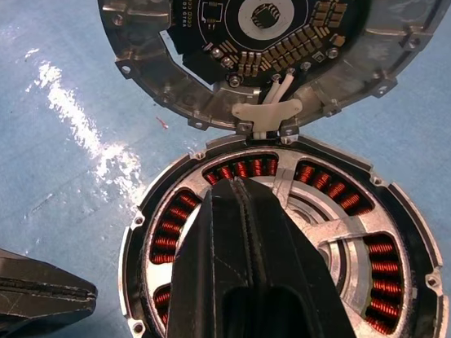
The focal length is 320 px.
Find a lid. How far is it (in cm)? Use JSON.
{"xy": [313, 36], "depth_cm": 9.9}
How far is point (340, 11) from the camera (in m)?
0.09
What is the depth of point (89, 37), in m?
0.26
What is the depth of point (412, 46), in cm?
9.3
